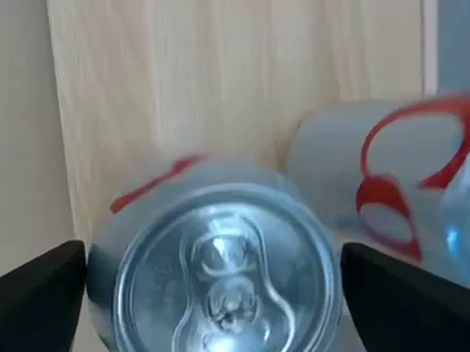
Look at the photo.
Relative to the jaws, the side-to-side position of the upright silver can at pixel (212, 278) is 0.3 centimeters left.
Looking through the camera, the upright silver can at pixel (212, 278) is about 9.0 centimeters away.
